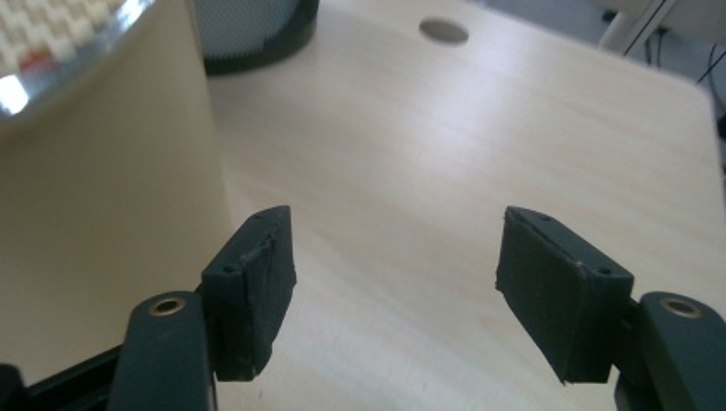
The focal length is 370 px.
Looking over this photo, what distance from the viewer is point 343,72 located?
0.967 ft

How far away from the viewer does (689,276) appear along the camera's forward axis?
0.710 feet

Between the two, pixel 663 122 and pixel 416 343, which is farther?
pixel 663 122

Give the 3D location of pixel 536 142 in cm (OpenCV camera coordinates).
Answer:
(12.8, -4.6, 27.2)

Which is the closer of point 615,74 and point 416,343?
point 416,343

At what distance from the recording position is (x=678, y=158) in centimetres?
28.2

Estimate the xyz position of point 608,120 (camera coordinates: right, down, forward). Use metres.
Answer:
(0.200, -0.069, 0.300)

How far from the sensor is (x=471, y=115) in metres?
0.28

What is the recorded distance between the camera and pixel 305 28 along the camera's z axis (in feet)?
0.98

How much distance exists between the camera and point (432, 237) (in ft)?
0.69

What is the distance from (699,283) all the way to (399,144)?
19.5 cm

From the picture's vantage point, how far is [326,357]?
0.17 metres

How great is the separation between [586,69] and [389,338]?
32.4 centimetres

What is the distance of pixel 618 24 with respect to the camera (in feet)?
4.42

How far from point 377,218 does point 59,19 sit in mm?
159

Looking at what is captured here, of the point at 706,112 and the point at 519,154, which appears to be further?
the point at 706,112

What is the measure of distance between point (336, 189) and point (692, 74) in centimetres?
211.5
